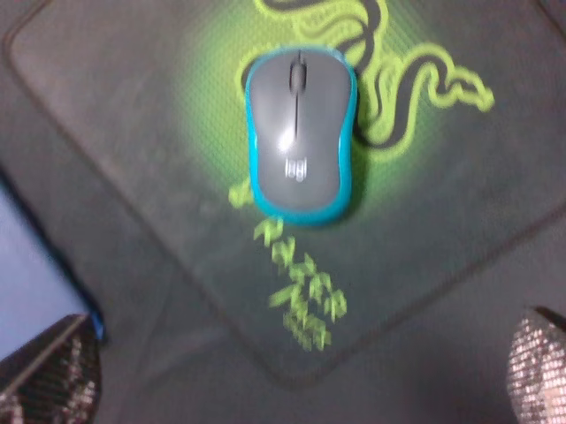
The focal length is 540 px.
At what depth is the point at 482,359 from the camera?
0.307 metres

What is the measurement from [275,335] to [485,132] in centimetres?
16.4

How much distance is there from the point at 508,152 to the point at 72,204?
248 mm

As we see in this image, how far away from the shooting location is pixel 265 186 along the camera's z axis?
10.95 inches

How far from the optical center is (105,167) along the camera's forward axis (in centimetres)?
31.7

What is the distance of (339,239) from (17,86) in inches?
8.16

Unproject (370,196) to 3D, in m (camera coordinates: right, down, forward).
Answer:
(0.047, -0.009, 0.299)

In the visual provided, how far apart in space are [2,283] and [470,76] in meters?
0.298

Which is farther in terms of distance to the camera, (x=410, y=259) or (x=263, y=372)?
(x=263, y=372)

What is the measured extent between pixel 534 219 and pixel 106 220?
0.794 ft

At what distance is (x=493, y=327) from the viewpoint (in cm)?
30.4

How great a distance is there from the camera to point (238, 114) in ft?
0.990

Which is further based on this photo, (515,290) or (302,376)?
(302,376)

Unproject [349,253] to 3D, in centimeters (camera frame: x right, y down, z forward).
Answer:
(3.7, 2.3, 30.6)

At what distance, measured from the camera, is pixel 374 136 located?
11.56 inches

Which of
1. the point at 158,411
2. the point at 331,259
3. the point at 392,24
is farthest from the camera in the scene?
the point at 158,411

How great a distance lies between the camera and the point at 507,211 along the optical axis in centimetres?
29.1

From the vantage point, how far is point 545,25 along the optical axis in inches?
10.80

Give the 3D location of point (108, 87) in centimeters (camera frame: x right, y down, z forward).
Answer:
(-10.1, -7.2, 31.0)

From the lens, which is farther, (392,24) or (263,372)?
(263,372)

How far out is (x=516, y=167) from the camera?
0.942ft

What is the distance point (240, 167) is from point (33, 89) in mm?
129

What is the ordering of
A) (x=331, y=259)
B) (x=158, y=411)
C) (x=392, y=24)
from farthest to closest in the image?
(x=158, y=411)
(x=331, y=259)
(x=392, y=24)
